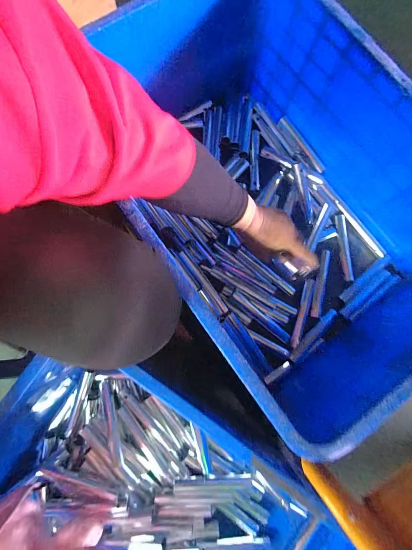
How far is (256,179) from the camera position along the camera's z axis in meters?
0.616

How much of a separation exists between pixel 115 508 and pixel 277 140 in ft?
2.546

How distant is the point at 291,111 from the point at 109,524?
848 millimetres

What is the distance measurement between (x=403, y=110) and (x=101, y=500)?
0.781 m

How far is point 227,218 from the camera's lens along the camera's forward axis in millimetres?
397

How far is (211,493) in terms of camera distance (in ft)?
1.632

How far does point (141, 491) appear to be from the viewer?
51.4 cm

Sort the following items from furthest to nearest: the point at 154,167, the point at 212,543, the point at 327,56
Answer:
the point at 212,543 > the point at 327,56 > the point at 154,167

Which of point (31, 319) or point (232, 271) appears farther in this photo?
point (232, 271)

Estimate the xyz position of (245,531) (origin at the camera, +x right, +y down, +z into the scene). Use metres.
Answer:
(0.075, 0.480, 0.520)

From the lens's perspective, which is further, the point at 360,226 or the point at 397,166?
the point at 360,226

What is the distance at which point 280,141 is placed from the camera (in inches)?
24.01

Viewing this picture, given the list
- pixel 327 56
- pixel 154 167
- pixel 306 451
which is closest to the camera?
pixel 154 167

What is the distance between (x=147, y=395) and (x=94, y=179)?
437mm

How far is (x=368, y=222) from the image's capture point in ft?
1.876

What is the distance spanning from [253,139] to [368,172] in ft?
0.867

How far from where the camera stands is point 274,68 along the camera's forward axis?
1.810ft

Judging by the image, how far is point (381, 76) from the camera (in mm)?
395

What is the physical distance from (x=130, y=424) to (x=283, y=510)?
33.2 centimetres

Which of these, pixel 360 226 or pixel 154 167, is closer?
pixel 154 167

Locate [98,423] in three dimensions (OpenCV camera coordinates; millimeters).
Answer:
(-198, 272, 509)

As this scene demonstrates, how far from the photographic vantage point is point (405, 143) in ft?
1.383

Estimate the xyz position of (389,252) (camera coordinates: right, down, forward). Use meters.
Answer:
(0.375, -0.046, 0.568)
